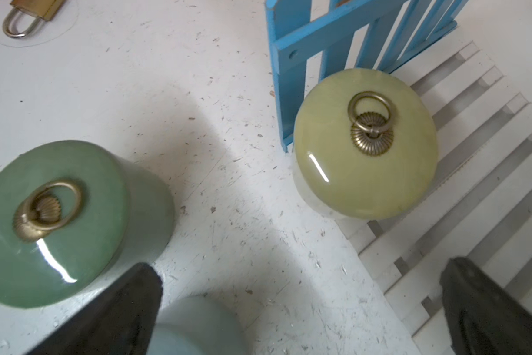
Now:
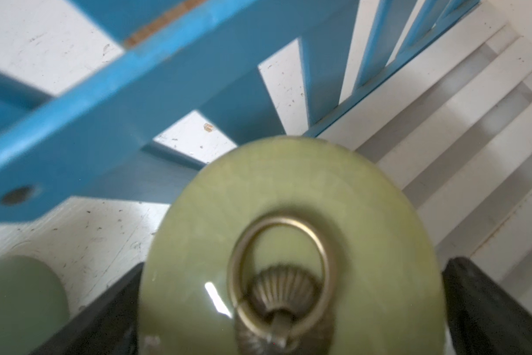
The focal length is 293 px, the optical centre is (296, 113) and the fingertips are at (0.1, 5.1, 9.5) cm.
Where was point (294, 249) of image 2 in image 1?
[375, 107]
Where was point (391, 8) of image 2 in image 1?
[409, 20]
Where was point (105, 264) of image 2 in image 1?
[200, 179]
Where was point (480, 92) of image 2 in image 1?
[453, 83]
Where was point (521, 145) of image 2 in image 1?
[478, 117]
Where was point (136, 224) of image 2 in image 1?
[222, 154]
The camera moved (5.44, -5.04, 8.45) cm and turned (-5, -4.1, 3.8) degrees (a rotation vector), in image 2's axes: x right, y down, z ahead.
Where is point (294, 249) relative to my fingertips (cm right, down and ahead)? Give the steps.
Match in image 1: (375, 107)
Lens distortion: small
Corrected for the turn = (375, 107) rotated by (5, 4.1, -3.8) degrees = (397, 75)
Shift in y = 75 - 249 = -174 px
Pixels from centre = 75 - 113 = -38 px
Depth = (focal length · move down - pixels from centre · move ahead) / shift = (293 · (-5.04) - (-38) · 8.45) / (-174) = (-1476.72 - (-321.1)) / (-174) = -1155.62 / (-174) = 6.6 cm
Right of the camera ≈ 0.0 cm
Down from the camera ≈ 2.9 cm
Offset = (right, down, depth) - fingertips = (0.0, 2.9, 6.6) - (0.1, 5.1, 9.5) = (-0.1, -2.2, -2.9) cm
Between the fingers? no
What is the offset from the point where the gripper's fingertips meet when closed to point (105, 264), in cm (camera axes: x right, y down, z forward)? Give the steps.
Match in image 1: (200, 179)
Lens distortion: small
Corrected for the turn = (200, 179) rotated by (5, 4.1, -3.8) degrees = (228, 157)
Shift in x = 228 - 105 = 123 px
Pixels from centre = 228 - 296 = -68 px
Depth = (focal length · move right - pixels from centre · move ahead) / shift = (293 · 5.44 - (-68) · 8.45) / 123 = (1593.92 - (-574.6)) / 123 = 2168.52 / 123 = 17.6 cm
Right of the camera ≈ -11.5 cm
Down from the camera ≈ 8.5 cm
Offset = (right, down, depth) - fingertips = (-11.5, 8.5, 17.6) - (0.1, 5.1, 9.5) = (-11.6, 3.4, 8.1) cm
Between the fingers? no
